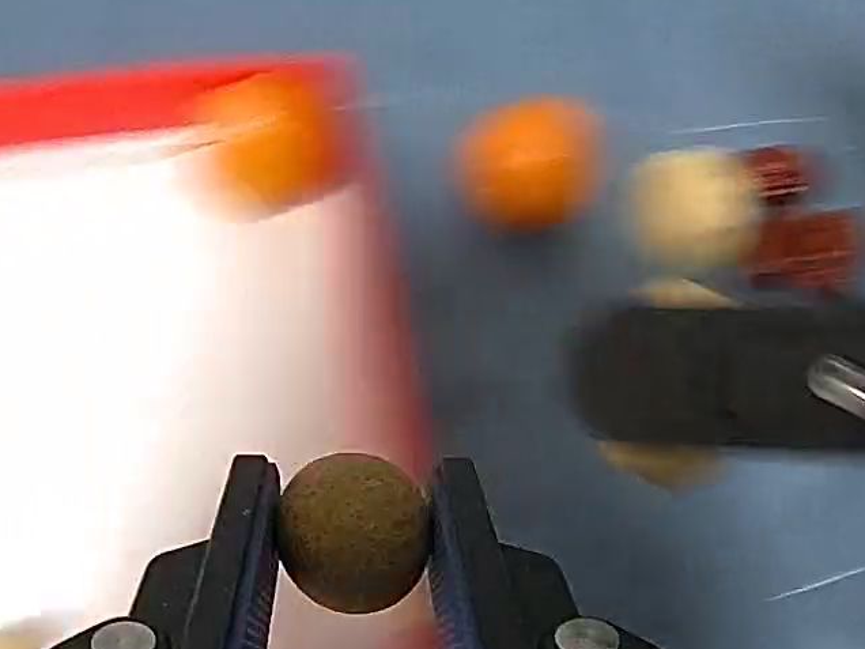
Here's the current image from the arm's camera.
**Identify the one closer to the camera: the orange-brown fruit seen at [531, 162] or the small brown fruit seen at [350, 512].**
small brown fruit

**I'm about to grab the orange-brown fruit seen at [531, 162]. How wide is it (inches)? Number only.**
1.5

